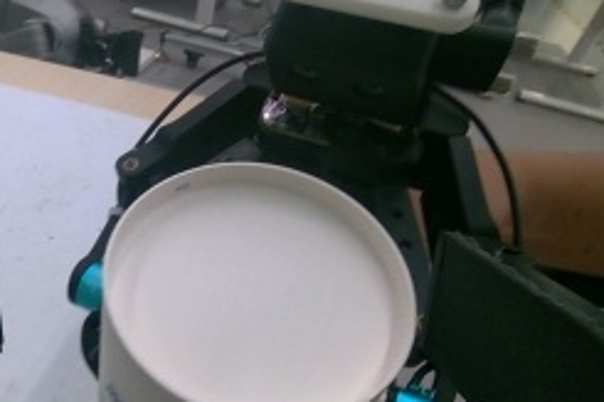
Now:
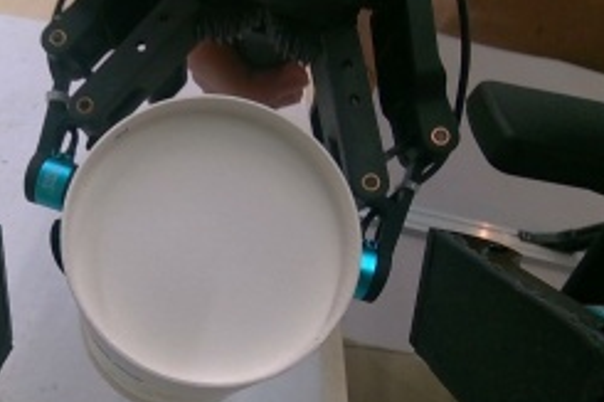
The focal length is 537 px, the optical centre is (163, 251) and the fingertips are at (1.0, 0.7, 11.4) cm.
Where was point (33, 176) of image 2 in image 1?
[77, 277]
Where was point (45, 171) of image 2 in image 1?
[90, 274]
